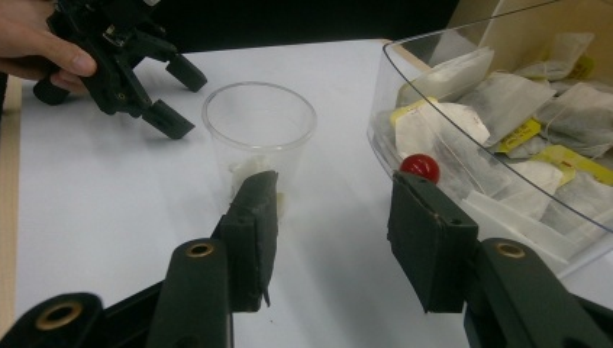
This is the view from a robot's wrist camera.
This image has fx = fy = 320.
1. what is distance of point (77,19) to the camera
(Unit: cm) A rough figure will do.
The depth is 24 cm.
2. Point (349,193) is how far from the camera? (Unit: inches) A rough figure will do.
Point (349,193) sits about 11 in away.
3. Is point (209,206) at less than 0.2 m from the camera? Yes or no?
no
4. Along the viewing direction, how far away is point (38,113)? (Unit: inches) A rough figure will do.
12 in.
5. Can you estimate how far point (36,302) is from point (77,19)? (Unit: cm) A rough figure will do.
approx 20 cm
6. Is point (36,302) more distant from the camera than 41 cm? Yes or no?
no
